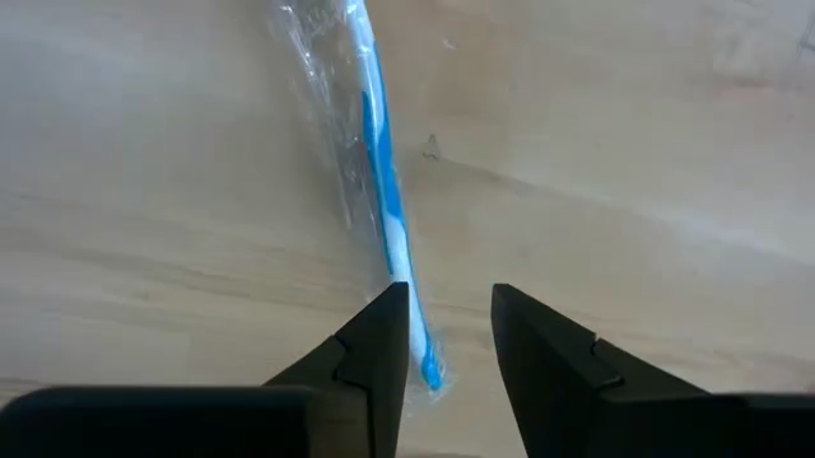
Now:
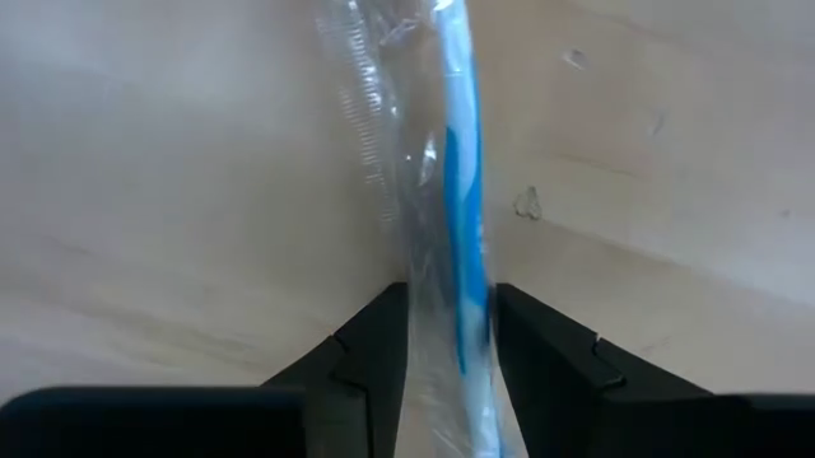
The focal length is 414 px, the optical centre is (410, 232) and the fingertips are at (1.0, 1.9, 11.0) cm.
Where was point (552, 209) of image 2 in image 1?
[448, 149]
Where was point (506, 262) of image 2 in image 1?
[419, 195]
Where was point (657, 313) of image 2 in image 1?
[525, 222]
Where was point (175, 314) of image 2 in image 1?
[166, 253]
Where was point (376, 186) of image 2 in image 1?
[315, 137]
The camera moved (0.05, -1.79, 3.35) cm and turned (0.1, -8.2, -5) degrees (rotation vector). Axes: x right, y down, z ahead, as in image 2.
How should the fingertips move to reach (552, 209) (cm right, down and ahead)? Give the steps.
In image 1: (448, 149)
Lens distortion: small
Without the rotation = (448, 149) rotated by (-0.1, 8.2, 5) degrees = (516, 154)
Disparity in y = 154 - 209 = -55 px
Pixels from centre = 154 - 232 = -78 px
Depth = (focal length * move down - pixels from centre * move ahead) / disparity = (414 * (-1.79) - (-78) * 3.35) / (-55) = (-741.06 - (-261.3)) / (-55) = -479.76 / (-55) = 8.7 cm
Right of the camera = (x - centre x) * depth / focal length = (552 - 410) * 8.7 / 414 = 3.0 cm
Down from the camera = (y - centre y) * depth / focal length = (209 - 232) * 8.7 / 414 = -0.5 cm
From the fingertips = (right, down, depth) - fingertips = (3.0, -0.5, 8.7) - (1.0, 1.9, 11.0) = (2.0, -2.4, -2.3) cm
Between the fingers? no
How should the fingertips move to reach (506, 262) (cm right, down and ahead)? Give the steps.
In image 1: (419, 195)
Lens distortion: small
Without the rotation = (419, 195) rotated by (-0.1, 8.2, 5) degrees = (482, 199)
Disparity in y = 199 - 262 = -63 px
Pixels from centre = 199 - 232 = -33 px
Depth = (focal length * move down - pixels from centre * move ahead) / disparity = (414 * (-1.79) - (-33) * 3.35) / (-63) = (-741.06 - (-110.55)) / (-63) = -630.51 / (-63) = 10.0 cm
Right of the camera = (x - centre x) * depth / focal length = (506 - 410) * 10.0 / 414 = 2.3 cm
Down from the camera = (y - centre y) * depth / focal length = (262 - 232) * 10.0 / 414 = 0.7 cm
From the fingertips = (right, down, depth) - fingertips = (2.3, 0.7, 10.0) - (1.0, 1.9, 11.0) = (1.3, -1.2, -1.0) cm
Between the fingers? maybe
